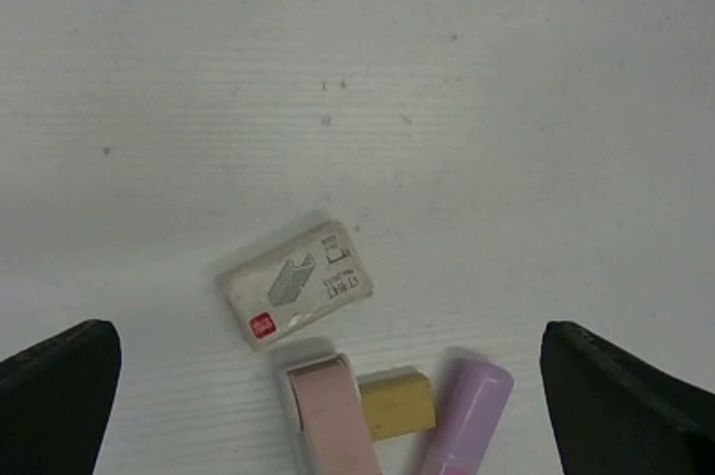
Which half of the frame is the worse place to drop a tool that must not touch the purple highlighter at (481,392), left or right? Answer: right
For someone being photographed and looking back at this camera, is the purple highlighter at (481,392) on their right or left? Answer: left
